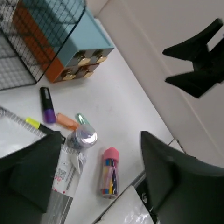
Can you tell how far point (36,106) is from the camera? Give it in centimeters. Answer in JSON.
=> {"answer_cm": 45}
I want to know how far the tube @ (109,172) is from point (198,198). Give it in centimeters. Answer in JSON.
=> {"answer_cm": 41}
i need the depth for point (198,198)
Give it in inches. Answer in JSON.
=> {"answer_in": 2}
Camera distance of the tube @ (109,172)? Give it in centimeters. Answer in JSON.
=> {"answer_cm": 44}
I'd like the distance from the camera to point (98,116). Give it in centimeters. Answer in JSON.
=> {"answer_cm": 58}
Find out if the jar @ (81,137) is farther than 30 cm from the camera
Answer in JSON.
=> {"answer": true}
